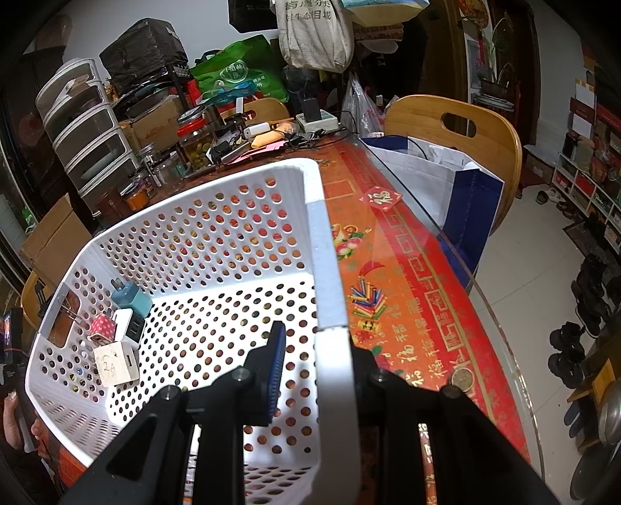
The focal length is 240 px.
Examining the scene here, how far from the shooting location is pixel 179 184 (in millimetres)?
578

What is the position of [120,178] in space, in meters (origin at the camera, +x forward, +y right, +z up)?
(0.544, -0.591, 0.277)

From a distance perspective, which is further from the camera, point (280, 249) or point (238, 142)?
point (238, 142)

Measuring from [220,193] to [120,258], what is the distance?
17.6 centimetres

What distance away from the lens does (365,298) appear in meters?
0.23

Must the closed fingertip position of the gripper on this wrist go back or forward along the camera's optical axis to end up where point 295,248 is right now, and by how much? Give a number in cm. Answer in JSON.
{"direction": "forward", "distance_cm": 9.9}

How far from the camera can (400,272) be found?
241 mm

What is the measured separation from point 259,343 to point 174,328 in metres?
0.11

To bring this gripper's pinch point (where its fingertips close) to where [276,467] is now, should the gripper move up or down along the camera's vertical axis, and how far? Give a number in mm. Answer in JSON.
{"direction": "down", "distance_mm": 112}

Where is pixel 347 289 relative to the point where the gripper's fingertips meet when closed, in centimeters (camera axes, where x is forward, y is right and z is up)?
(11.2, 4.0, 1.3)

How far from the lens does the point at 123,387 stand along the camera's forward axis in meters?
0.19

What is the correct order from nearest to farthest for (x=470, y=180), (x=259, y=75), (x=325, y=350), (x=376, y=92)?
1. (x=325, y=350)
2. (x=470, y=180)
3. (x=376, y=92)
4. (x=259, y=75)

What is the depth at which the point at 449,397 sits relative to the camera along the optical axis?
62 millimetres

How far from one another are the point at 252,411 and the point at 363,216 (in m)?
0.29

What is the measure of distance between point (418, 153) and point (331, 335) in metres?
0.62

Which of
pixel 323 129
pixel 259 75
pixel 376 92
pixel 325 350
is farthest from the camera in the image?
pixel 259 75

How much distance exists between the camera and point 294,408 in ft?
0.53

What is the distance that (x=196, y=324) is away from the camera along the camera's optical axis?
236 mm

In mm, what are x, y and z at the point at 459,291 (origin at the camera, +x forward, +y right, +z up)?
(209, 156, -26)

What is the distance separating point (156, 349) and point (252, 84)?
1087 mm

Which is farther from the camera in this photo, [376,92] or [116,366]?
[376,92]

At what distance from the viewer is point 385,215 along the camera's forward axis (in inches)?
12.16

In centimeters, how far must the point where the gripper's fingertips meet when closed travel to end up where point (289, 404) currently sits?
7.9

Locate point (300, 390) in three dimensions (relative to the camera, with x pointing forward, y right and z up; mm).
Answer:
(169, -5, -97)

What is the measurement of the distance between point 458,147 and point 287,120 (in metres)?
0.46

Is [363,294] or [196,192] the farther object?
[363,294]

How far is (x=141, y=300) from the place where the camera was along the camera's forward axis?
255mm
